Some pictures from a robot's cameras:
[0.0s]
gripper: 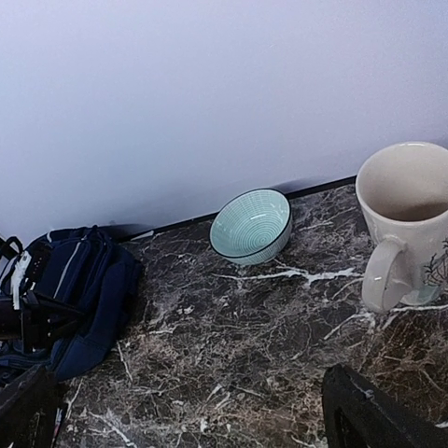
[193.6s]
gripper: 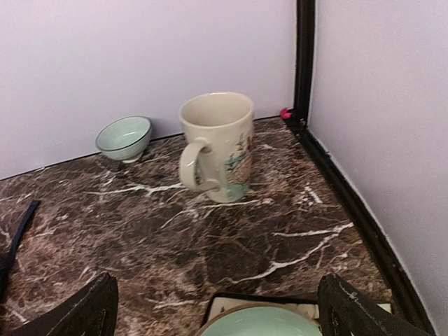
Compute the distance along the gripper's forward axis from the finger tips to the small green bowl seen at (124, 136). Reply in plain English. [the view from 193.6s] The forward distance from the fingertips along the gripper's pointing direction to the small green bowl seen at (124, 136) is 37.6 cm.
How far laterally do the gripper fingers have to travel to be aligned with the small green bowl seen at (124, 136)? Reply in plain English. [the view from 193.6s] The left/right gap between the gripper fingers and the small green bowl seen at (124, 136) measures 19.0 cm to the left.
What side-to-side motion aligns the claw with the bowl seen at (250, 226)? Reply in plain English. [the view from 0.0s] The TCP must translate sideways to align with the bowl seen at (250, 226), by 8.2 cm to the right.
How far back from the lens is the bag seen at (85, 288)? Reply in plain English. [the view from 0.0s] From where the picture was taken, the bag seen at (85, 288) is about 48.8 cm away.
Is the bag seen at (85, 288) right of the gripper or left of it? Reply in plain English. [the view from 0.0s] The lateral correction needed for the bag seen at (85, 288) is to the left.
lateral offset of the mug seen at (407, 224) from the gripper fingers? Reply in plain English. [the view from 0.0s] With respect to the gripper tips, the lateral displacement of the mug seen at (407, 224) is 14.6 cm to the right.
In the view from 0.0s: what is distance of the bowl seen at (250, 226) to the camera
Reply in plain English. Seen from the camera, the bowl seen at (250, 226) lies at a depth of 42.6 cm.
